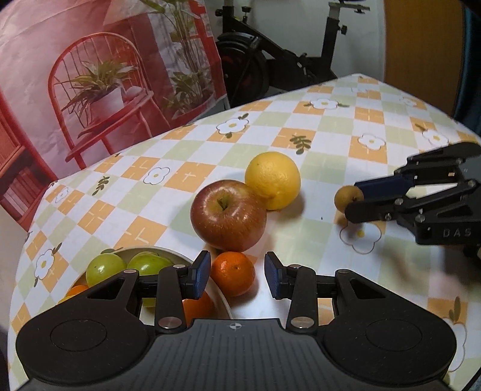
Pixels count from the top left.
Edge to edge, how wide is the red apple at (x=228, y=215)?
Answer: about 63 mm
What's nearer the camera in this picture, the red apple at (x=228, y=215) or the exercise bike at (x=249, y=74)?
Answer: the red apple
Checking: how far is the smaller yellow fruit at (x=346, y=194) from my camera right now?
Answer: about 174 mm
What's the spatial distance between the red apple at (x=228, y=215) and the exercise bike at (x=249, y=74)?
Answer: about 1262 mm
